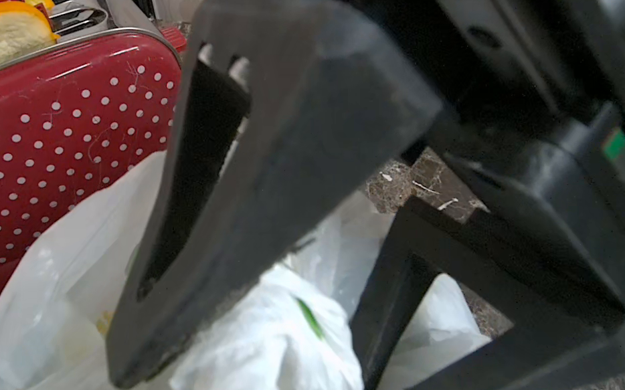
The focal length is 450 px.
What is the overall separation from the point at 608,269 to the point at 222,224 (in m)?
0.070

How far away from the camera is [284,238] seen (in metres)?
0.070

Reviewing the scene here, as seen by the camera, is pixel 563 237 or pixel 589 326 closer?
pixel 563 237

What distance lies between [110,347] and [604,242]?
0.324ft

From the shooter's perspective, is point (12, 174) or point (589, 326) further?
point (12, 174)

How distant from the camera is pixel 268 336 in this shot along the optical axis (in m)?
0.080

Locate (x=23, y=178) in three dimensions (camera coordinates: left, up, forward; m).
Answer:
(0.234, 0.011, 0.328)

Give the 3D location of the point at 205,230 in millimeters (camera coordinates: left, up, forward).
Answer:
(19, -6, 75)

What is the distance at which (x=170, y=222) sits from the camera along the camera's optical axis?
0.100 metres

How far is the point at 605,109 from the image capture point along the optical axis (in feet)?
0.256

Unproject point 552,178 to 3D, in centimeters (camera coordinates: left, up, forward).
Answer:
(-3.6, 0.3, 7.7)

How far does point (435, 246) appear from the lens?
0.145 metres

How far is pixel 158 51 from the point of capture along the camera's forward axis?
1.151 ft

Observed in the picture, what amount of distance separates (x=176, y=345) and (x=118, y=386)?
0.86 inches

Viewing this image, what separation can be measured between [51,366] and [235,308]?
0.237ft

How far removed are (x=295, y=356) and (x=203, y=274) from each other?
0.080 feet

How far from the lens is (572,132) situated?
7.8cm

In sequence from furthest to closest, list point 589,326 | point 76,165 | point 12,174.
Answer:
point 76,165 > point 12,174 > point 589,326

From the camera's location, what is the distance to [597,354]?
11.0 cm

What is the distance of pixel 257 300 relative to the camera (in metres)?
0.085

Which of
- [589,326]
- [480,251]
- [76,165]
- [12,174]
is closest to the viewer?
[589,326]

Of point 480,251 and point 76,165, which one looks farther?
point 76,165

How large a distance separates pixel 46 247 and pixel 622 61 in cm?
12.9
